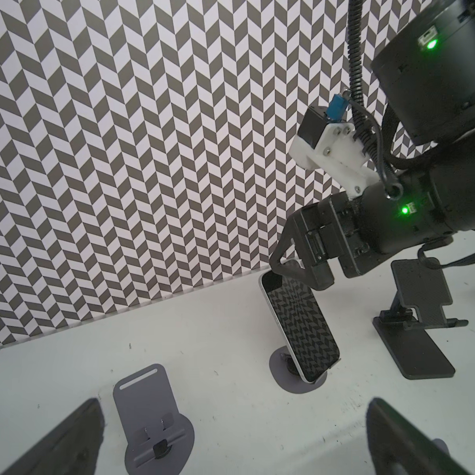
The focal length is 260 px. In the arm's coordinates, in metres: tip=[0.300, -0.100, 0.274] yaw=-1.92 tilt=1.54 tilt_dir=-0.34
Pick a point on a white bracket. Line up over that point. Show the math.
White bracket: at (338, 155)
Spot straight below the gripper: below the picture
Offset right in the picture ≈ 0.106 m
Offset up in the picture ≈ 0.185 m
Picture right, in the arm's axes = (cos(yaw), sin(yaw)) = (cos(-1.92), sin(-1.92)) = (-0.342, -0.940)
Picture up, in the arm's axes = (-sin(yaw), cos(yaw)) = (0.940, -0.342)
Move = offset right × picture right + offset up × picture up = 0.106 × (-0.342, -0.940) + 0.185 × (0.940, -0.342) = (0.138, -0.163) m
Target = tip + move = (0.300, -0.100) + (0.138, -0.163) = (0.438, -0.263) m
Length of the move = √(0.138² + (-0.163)²) = 0.214 m
Lined up to begin with (within 0.02 m)? 0.214 ≥ 0.02, so no
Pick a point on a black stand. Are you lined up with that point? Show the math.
Black stand: at (422, 294)
Spot straight below the gripper: below the picture
Offset right in the picture ≈ 0.258 m
Offset up in the picture ≈ 0.240 m
Picture right, in the arm's axes = (cos(yaw), sin(yaw)) = (cos(-1.92), sin(-1.92)) = (-0.342, -0.940)
Picture up, in the arm's axes = (-sin(yaw), cos(yaw)) = (0.940, -0.342)
Move = offset right × picture right + offset up × picture up = 0.258 × (-0.342, -0.940) + 0.240 × (0.940, -0.342) = (0.137, -0.325) m
Target = tip + move = (0.300, -0.100) + (0.137, -0.325) = (0.437, -0.425) m
Length of the move = √(0.137² + (-0.325)²) = 0.353 m
Lined up (within 0.02 m)? 0.353 ≥ 0.02, so no
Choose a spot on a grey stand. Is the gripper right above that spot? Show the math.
Grey stand: at (158, 431)
Spot straight below the gripper: below the picture
Offset right in the picture ≈ -0.103 m
Offset up in the picture ≈ 0.121 m
Picture right, in the arm's axes = (cos(yaw), sin(yaw)) = (cos(-1.92), sin(-1.92)) = (-0.342, -0.940)
Picture up, in the arm's axes = (-sin(yaw), cos(yaw)) = (0.940, -0.342)
Move = offset right × picture right + offset up × picture up = -0.103 × (-0.342, -0.940) + 0.121 × (0.940, -0.342) = (0.149, 0.055) m
Target = tip + move = (0.300, -0.100) + (0.149, 0.055) = (0.449, -0.045) m
Length of the move = √(0.149² + 0.055²) = 0.159 m
Lined up (within 0.02 m)? 0.159 ≥ 0.02, so no
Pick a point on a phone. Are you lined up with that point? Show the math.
Phone: at (314, 352)
Spot straight below the gripper: below the picture
Offset right in the picture ≈ 0.098 m
Offset up in the picture ≈ 0.191 m
Picture right, in the arm's axes = (cos(yaw), sin(yaw)) = (cos(-1.92), sin(-1.92)) = (-0.342, -0.940)
Picture up, in the arm's axes = (-sin(yaw), cos(yaw)) = (0.940, -0.342)
Move = offset right × picture right + offset up × picture up = 0.098 × (-0.342, -0.940) + 0.191 × (0.940, -0.342) = (0.146, -0.157) m
Target = tip + move = (0.300, -0.100) + (0.146, -0.157) = (0.446, -0.257) m
Length of the move = √(0.146² + (-0.157)²) = 0.214 m
Lined up (within 0.02 m)? 0.214 ≥ 0.02, so no
